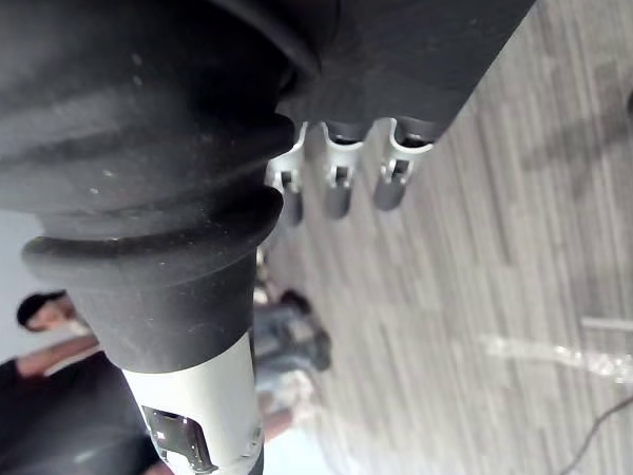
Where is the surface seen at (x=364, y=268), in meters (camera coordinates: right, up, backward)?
(0.177, -0.116, -1.164)

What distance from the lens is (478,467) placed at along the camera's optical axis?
0.99 metres

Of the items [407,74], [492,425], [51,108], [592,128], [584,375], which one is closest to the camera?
[51,108]

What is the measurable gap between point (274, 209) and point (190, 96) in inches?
1.11

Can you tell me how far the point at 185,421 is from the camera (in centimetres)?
7.0

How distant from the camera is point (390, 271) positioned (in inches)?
41.34

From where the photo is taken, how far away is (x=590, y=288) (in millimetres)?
613

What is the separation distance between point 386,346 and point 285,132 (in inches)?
49.12

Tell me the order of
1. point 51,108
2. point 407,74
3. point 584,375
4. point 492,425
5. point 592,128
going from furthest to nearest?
point 492,425
point 584,375
point 592,128
point 407,74
point 51,108

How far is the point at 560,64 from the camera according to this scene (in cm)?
54.4

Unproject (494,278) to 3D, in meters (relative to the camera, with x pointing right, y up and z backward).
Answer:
(0.428, -0.099, -0.765)

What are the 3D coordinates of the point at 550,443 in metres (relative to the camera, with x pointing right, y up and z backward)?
(0.576, -0.509, -0.758)

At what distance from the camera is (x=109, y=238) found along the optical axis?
0.05 m

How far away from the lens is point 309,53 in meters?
0.05

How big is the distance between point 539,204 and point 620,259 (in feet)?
0.53

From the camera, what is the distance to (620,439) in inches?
24.49

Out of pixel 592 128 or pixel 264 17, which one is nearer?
pixel 264 17

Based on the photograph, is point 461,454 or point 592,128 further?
point 461,454

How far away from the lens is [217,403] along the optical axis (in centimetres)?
7.2

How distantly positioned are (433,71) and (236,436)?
0.10 metres

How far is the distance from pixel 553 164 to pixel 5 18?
74.8 centimetres

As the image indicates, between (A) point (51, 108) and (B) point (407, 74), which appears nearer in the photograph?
(A) point (51, 108)
